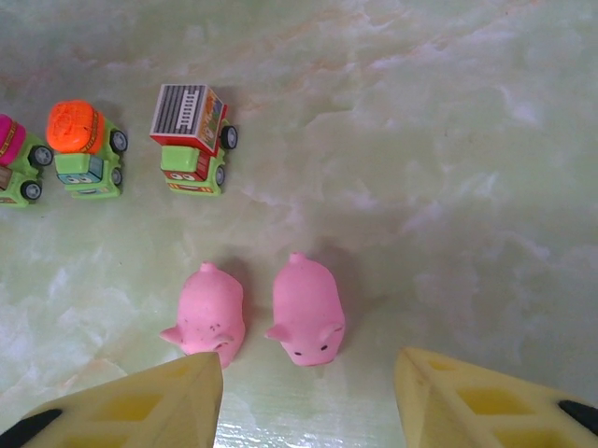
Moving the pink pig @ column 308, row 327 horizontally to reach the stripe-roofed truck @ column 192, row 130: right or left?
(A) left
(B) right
A
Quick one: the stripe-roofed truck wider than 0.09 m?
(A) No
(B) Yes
A
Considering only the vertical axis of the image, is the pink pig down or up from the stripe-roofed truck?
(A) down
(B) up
A
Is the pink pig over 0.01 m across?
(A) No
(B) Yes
B
